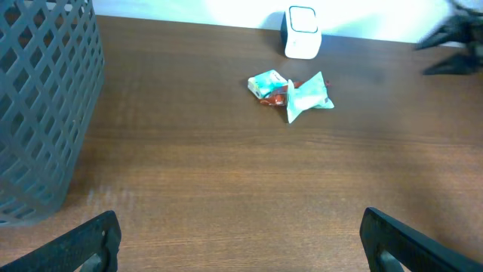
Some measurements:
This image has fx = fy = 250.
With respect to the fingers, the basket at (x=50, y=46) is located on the left.
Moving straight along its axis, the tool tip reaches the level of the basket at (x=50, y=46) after 22 cm.
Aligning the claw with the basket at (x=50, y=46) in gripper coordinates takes 22 cm to the left and 4 cm up.
